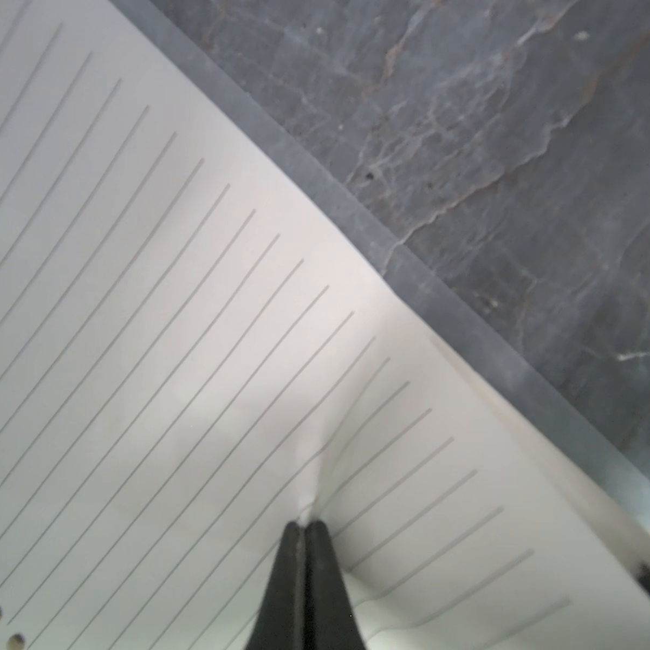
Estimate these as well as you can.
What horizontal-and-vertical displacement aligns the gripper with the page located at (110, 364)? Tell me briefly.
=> Move 2 inches left and 1 inch up.
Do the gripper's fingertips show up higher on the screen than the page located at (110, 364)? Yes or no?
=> No.
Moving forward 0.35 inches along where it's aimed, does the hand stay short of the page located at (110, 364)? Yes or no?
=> Yes
